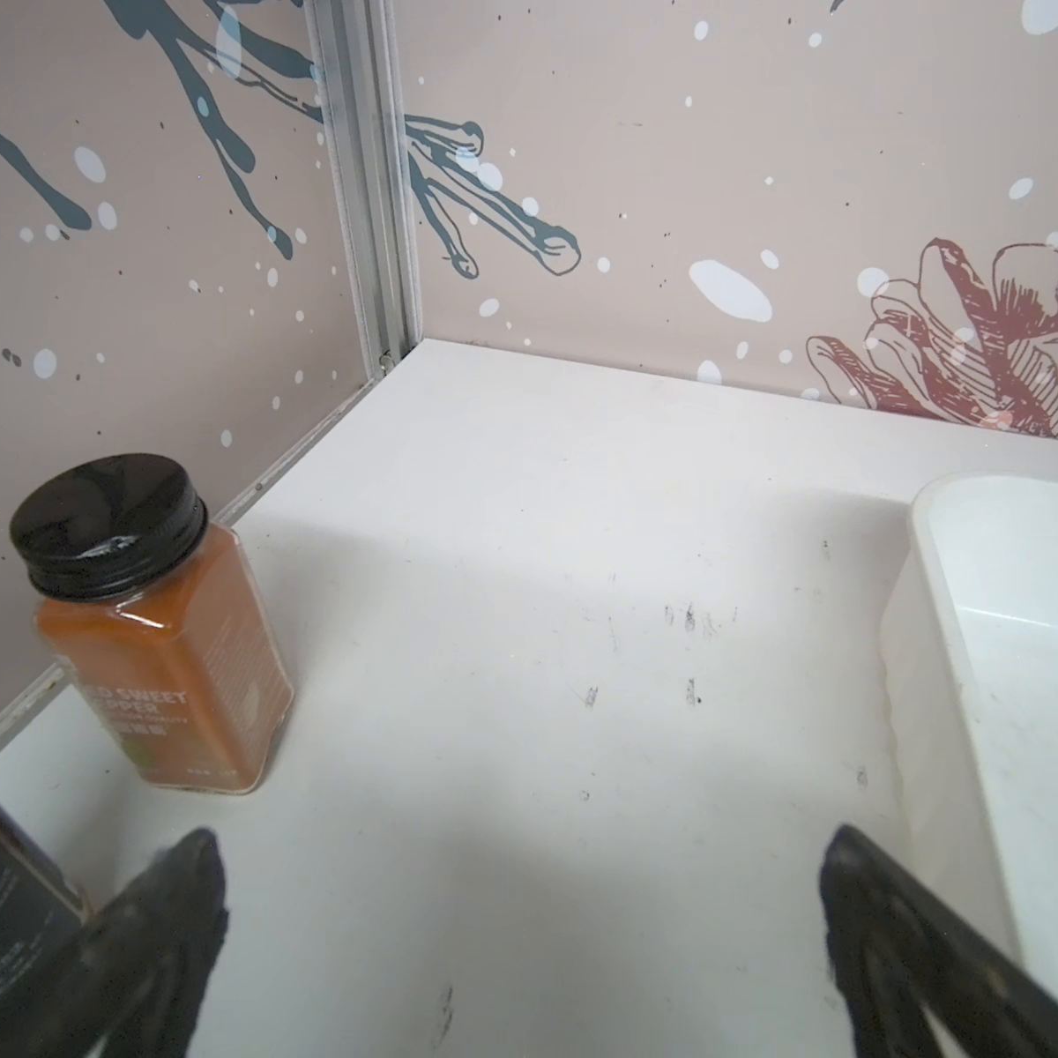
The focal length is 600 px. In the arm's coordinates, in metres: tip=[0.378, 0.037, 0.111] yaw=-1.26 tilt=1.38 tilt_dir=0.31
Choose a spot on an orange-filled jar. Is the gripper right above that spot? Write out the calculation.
Orange-filled jar: pixel (149, 619)
Spot straight below the gripper: (513, 1045)
Offset right in the picture ≈ -0.097 m
Offset up in the picture ≈ 0.063 m
Picture right, in the arm's axes = (cos(yaw), sin(yaw)) = (cos(-1.26), sin(-1.26)) = (0.306, -0.952)
Picture up, in the arm's axes = (-sin(yaw), cos(yaw)) = (0.952, 0.306)
Move = offset right × picture right + offset up × picture up = -0.097 × (0.306, -0.952) + 0.063 × (0.952, 0.306) = (0.030, 0.112) m
New position = tip + move = (0.378, 0.037) + (0.030, 0.112) = (0.408, 0.149) m
Distance to move = √(0.030² + 0.112²) = 0.116 m
Lined up (within 0.02 m)? 0.116 ≥ 0.02, so no
